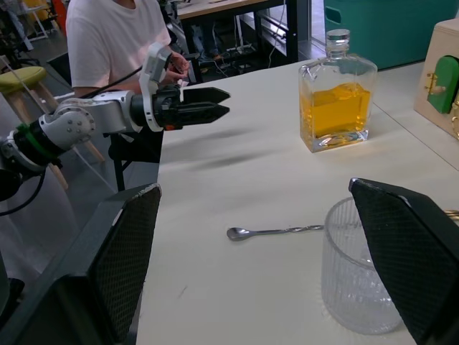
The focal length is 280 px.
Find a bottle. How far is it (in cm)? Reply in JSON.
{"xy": [337, 83], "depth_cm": 36.6}
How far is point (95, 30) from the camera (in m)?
0.821
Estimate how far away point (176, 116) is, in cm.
38.7
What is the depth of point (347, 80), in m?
0.365
